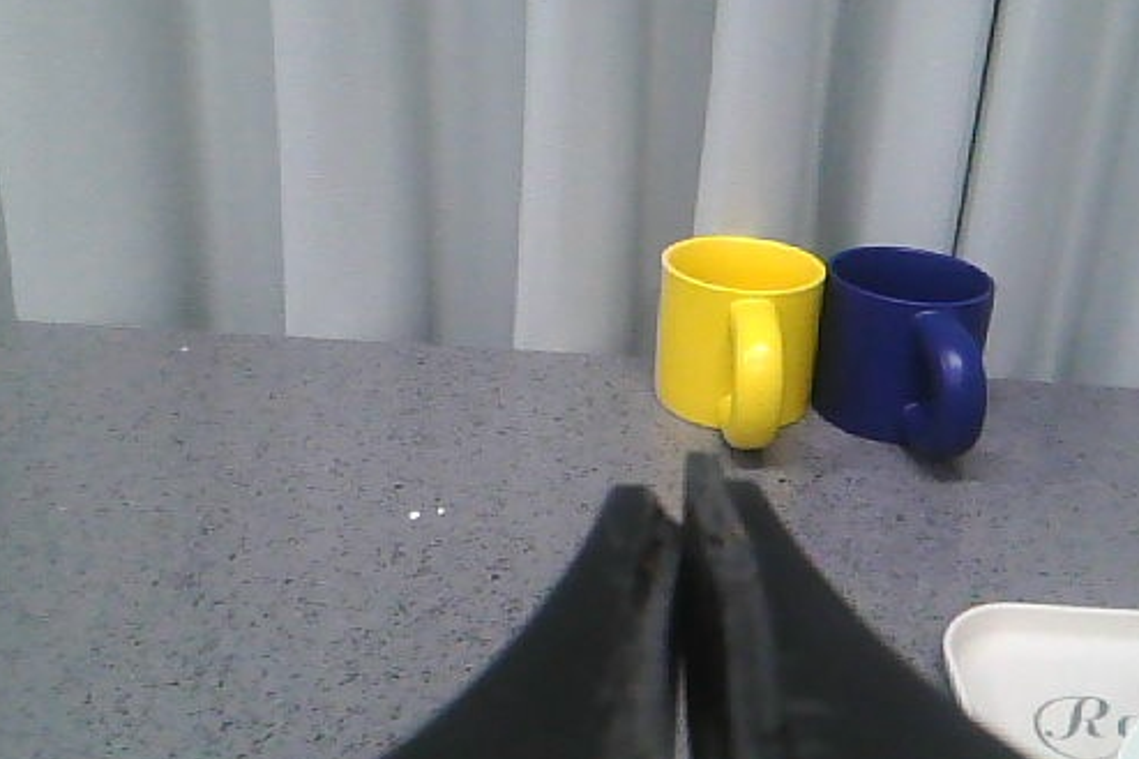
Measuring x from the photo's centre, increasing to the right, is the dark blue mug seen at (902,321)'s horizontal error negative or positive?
Positive
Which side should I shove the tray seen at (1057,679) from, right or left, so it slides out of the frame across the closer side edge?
Left
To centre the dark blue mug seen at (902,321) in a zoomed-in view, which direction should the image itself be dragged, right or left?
Left
